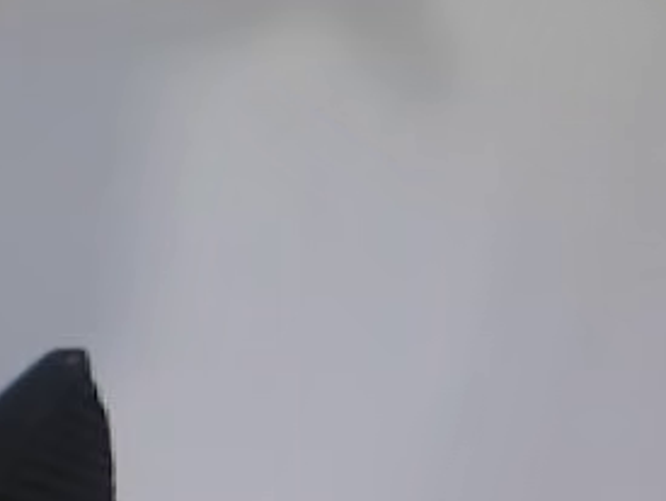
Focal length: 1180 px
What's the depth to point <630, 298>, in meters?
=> 0.332m
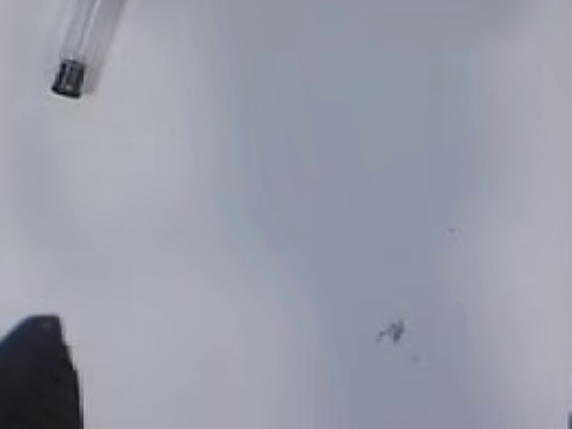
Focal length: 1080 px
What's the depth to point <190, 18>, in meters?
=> 0.285m
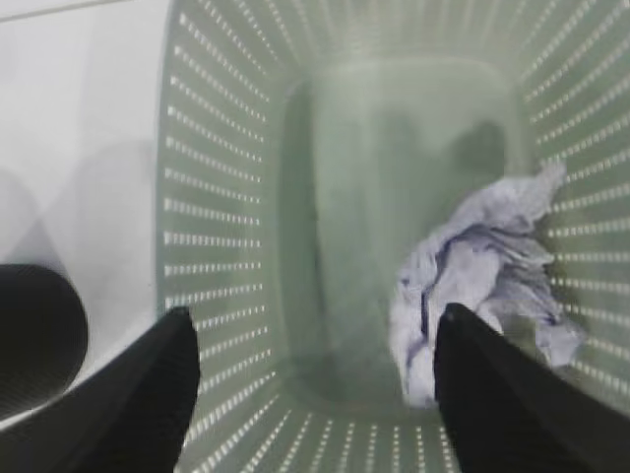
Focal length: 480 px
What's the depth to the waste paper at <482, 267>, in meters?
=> 0.204m
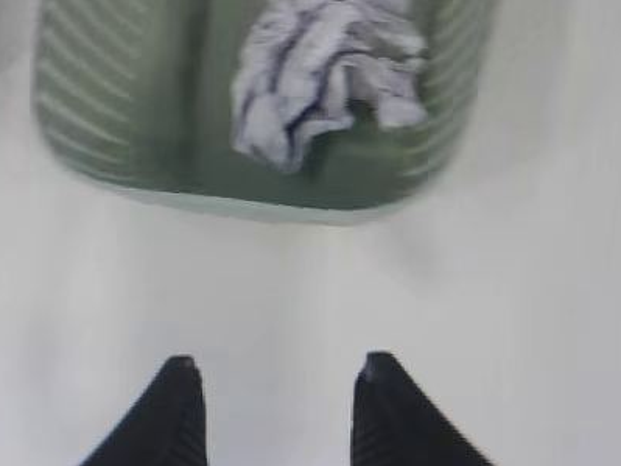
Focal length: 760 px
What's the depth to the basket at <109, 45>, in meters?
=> 0.301m
